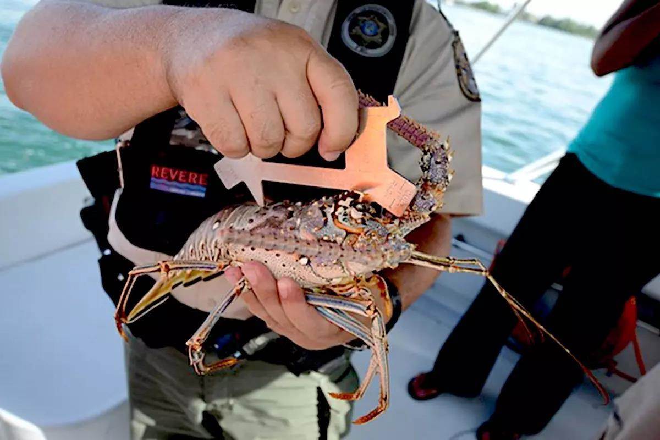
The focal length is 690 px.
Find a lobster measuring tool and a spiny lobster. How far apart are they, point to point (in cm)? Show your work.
Lobster measuring tool: pixel (347, 179), depth ≈ 53.2 cm
Spiny lobster: pixel (320, 258), depth ≈ 58.5 cm
Gap in the image plane ≈ 6.8 cm
Depth gap = 58.5 - 53.2 = 5.3 cm
Straight-line distance = √(gap in the image plane² + depth gap²) = √(6.8² + 5.3²) = 8.6 cm
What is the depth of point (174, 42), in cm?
47.4
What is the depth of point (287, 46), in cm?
43.8
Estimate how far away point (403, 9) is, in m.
0.67
